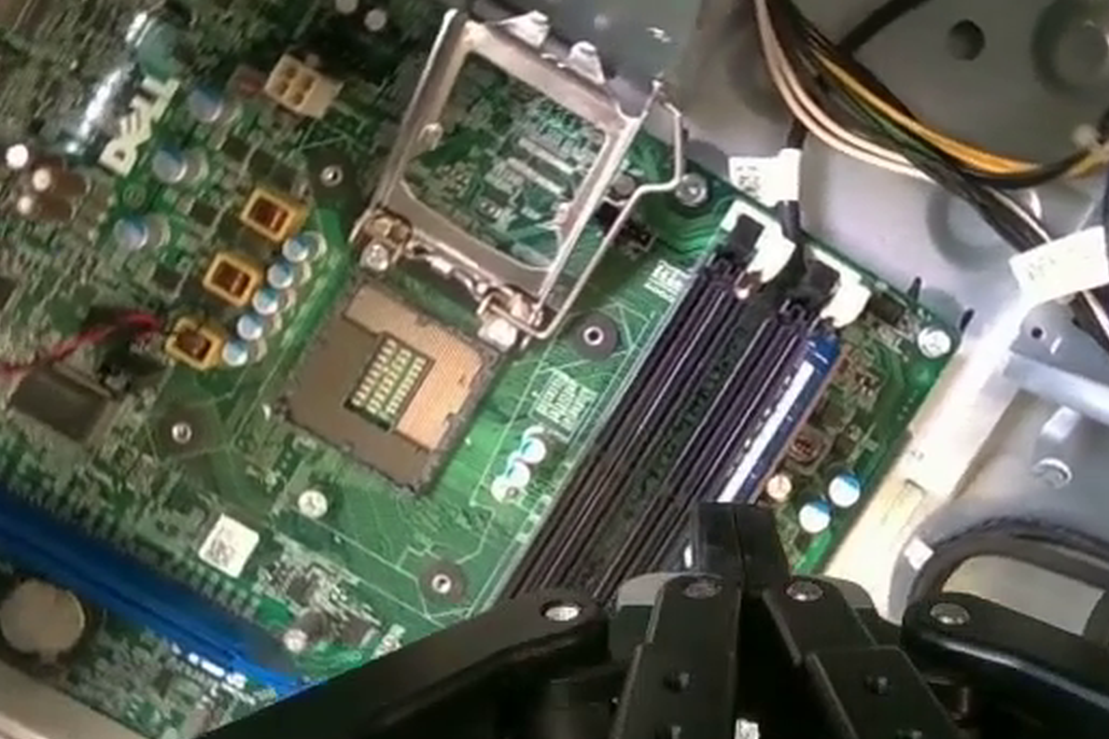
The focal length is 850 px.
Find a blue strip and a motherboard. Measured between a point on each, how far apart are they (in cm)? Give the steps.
Blue strip: at (22, 535), depth ≈ 20.0 cm
Motherboard: at (276, 455), depth ≈ 21.2 cm
Gap across the image ≈ 5.8 cm
Depth gap = 21.2 − 20.0 = 1.2 cm
Straight-line distance = √(gap across the image² + depth gap²) = √(5.8² + 1.2²) = 5.9 cm
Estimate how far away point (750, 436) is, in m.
0.208
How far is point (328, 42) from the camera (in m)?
0.202
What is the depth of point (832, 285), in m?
0.194
